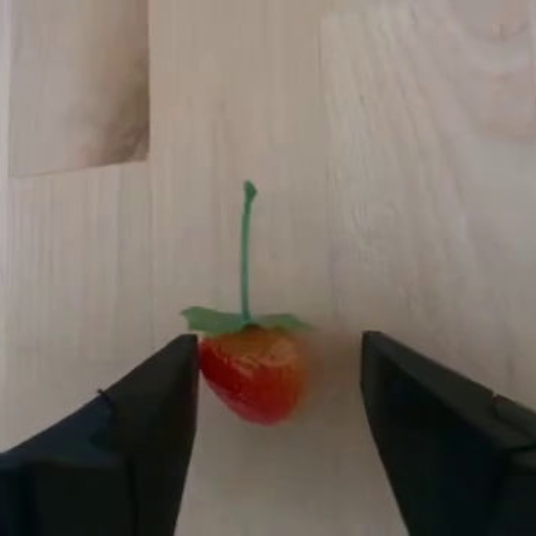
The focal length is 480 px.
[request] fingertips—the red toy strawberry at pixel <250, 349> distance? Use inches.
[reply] 0.2 inches
